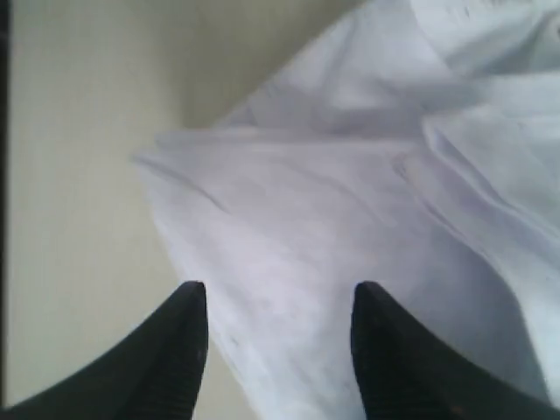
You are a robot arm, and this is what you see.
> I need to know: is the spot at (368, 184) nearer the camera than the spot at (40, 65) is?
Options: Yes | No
Yes
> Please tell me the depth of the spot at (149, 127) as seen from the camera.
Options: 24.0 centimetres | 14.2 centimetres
24.0 centimetres
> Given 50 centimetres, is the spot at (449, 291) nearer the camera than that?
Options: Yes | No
Yes
